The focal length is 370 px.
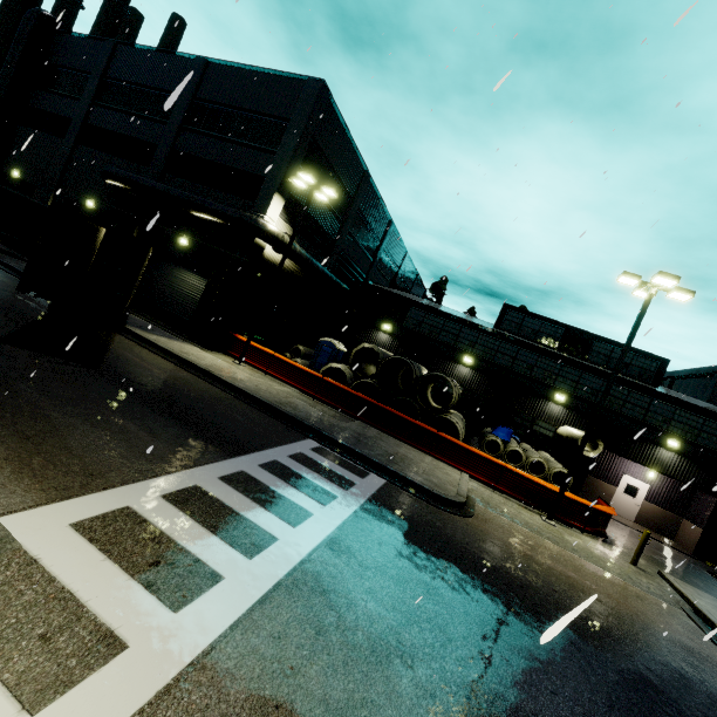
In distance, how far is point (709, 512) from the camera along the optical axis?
2038 cm

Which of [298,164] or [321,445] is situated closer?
[321,445]

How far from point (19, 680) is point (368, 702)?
10.5 feet

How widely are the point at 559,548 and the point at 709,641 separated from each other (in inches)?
150

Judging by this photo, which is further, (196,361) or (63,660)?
(196,361)

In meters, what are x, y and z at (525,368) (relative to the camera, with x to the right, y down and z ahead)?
(10.73, 0.61, 23.91)

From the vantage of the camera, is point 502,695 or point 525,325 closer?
point 502,695

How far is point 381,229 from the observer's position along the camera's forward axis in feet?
110

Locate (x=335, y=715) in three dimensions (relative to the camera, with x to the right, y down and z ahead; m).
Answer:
(-0.23, 3.58, 3.81)

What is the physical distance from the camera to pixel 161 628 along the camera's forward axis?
3.94 m

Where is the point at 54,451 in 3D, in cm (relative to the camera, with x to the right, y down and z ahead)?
(-486, 148, 608)

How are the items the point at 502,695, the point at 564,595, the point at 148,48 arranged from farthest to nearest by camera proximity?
1. the point at 148,48
2. the point at 564,595
3. the point at 502,695

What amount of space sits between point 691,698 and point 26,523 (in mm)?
11118

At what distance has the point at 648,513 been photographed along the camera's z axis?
74.7ft

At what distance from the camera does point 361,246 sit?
3128 cm

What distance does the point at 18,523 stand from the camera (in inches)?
176

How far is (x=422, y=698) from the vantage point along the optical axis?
4423 millimetres

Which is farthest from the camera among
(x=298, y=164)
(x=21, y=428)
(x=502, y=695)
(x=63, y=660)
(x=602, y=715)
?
(x=298, y=164)

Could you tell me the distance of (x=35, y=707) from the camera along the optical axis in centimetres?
292

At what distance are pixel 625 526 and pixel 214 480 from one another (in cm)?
2309

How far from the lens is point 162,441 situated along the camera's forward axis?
7.96 meters

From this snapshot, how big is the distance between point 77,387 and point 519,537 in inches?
506

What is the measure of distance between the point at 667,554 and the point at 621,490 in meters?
5.68
